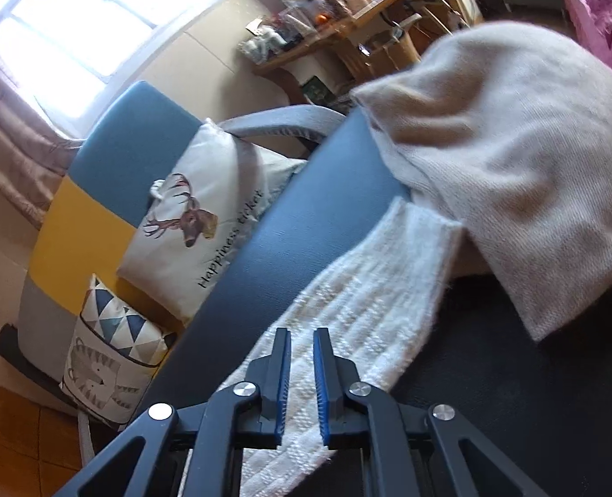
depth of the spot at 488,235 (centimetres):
13
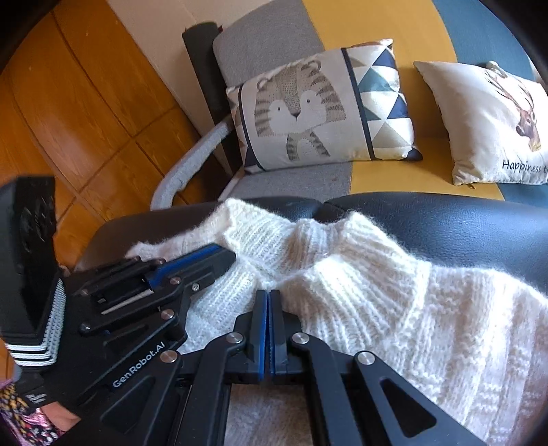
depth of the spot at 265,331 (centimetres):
9
